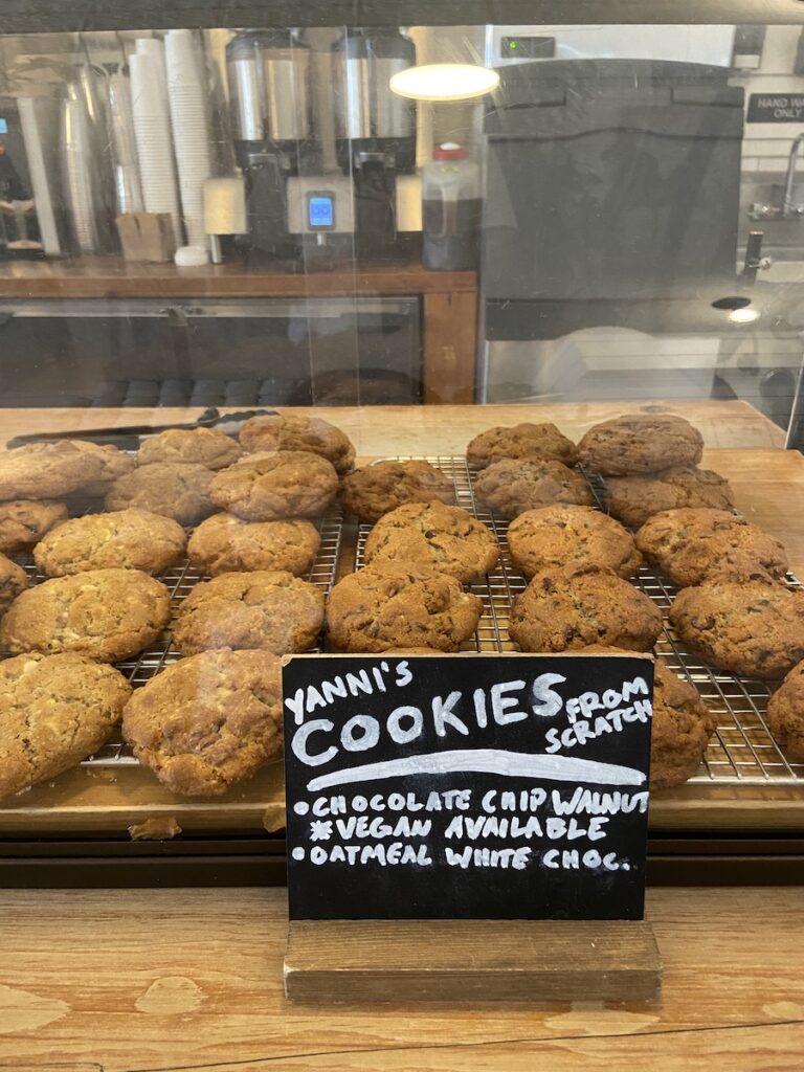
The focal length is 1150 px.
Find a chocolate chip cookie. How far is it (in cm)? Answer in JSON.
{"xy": [208, 720], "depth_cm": 54.4}
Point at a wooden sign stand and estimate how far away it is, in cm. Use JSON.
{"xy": [471, 962], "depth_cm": 49.2}
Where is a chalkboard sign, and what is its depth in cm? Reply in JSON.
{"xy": [466, 787], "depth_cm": 49.4}
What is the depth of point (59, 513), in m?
0.733
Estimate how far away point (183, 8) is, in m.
0.582
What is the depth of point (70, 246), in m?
0.761
